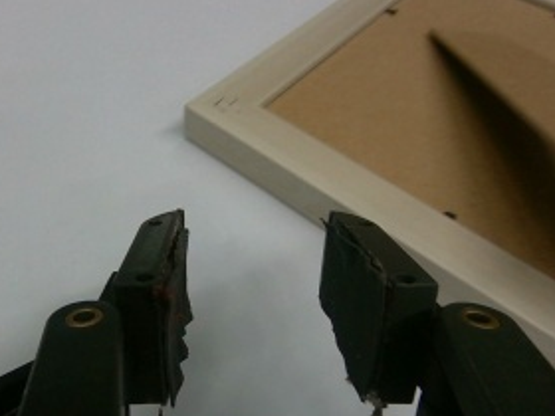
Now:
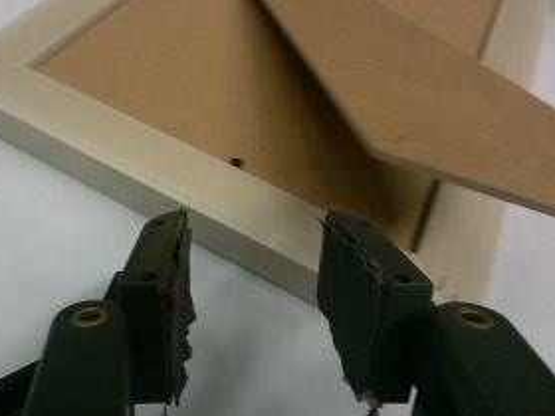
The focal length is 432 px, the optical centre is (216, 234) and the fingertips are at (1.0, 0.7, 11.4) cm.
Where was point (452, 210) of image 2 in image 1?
out of view
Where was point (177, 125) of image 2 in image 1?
[393, 174]
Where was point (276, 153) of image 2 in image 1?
[484, 212]
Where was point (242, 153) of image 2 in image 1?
[454, 208]
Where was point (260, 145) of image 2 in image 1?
[469, 202]
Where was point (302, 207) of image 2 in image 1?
[520, 266]
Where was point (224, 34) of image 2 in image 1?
[424, 94]
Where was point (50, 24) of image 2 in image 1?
[275, 70]
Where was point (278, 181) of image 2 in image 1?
[490, 237]
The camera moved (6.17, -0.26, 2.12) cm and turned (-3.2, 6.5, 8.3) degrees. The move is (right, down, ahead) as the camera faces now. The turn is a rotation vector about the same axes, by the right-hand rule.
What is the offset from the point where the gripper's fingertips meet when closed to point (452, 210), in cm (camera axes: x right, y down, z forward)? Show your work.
Match in image 1: out of view, so can't triangulate
Estimated depth: about 14.4 cm
Right of the camera = (x - centre x) * depth / focal length = (452 - 216) * 14.4 / 432 = 7.9 cm
Down from the camera = (y - centre y) * depth / focal length = (210 - 234) * 14.4 / 432 = -0.8 cm
Offset = (right, down, depth) - fingertips = (7.9, -0.8, 14.4) - (1.0, 0.7, 11.4) = (6.9, -1.5, 3.0) cm
Between the fingers? no
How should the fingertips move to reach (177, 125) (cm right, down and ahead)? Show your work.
Match in image 1: (393, 174)
Lens distortion: small
Without the rotation = (393, 174) rotated by (3.2, -6.5, -8.3) degrees = (328, 131)
Parallax in x = 328 - 177 = 151 px
Pixels from centre = 328 - 216 = 112 px
Depth = (focal length * move right - pixels from centre * move ahead) / parallax = (432 * 6.17 - 112 * 2.12) / 151 = (2665.44 - 237.44) / 151 = 2428 / 151 = 16.1 cm
Right of the camera = (x - centre x) * depth / focal length = (177 - 216) * 16.1 / 432 = -1.5 cm
Down from the camera = (y - centre y) * depth / focal length = (125 - 234) * 16.1 / 432 = -4.1 cm
Offset = (right, down, depth) - fingertips = (-1.5, -4.1, 16.1) - (1.0, 0.7, 11.4) = (-2.5, -4.8, 4.7) cm
Between the fingers? no
